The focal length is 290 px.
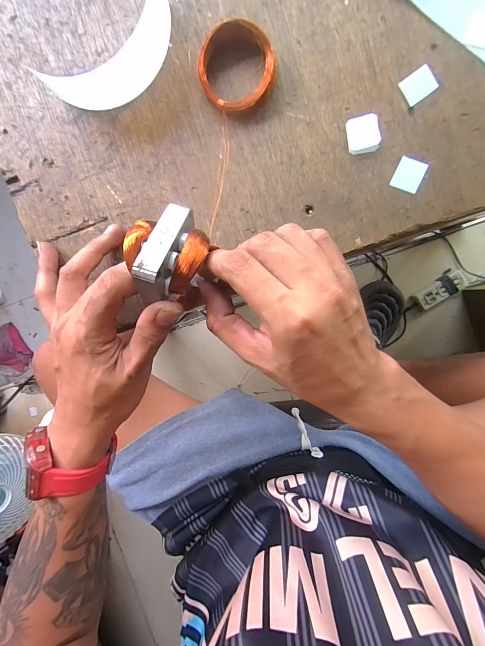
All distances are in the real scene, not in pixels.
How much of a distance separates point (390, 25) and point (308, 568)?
41.4cm

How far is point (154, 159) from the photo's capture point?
0.229 m

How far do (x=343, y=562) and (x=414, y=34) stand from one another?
0.395 metres

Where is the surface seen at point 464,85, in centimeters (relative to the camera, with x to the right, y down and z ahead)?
(15.8, -16.9, 20.6)

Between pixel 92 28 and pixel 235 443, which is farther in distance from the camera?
pixel 235 443

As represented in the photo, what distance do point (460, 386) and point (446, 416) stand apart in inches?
9.98

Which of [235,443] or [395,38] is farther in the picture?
[235,443]

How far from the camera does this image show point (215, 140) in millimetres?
224

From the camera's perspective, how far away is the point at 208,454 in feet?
1.297

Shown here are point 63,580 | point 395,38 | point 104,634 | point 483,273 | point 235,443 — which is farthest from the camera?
point 104,634

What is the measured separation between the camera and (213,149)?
225mm

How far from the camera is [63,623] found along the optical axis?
0.791 ft

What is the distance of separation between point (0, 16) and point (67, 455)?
0.343m

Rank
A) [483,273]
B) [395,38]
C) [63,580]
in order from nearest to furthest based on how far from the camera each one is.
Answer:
[395,38]
[63,580]
[483,273]

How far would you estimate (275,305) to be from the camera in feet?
0.502

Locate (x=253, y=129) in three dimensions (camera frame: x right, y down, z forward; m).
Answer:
(0.009, -0.148, 0.221)

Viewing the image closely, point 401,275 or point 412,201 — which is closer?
point 412,201

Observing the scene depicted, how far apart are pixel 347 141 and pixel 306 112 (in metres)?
0.038

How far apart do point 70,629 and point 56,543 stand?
0.293ft

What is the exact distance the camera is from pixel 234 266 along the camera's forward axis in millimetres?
160

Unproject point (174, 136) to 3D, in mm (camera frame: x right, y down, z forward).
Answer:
(-53, -146, 226)

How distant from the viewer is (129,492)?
381mm

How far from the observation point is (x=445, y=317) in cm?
68.2
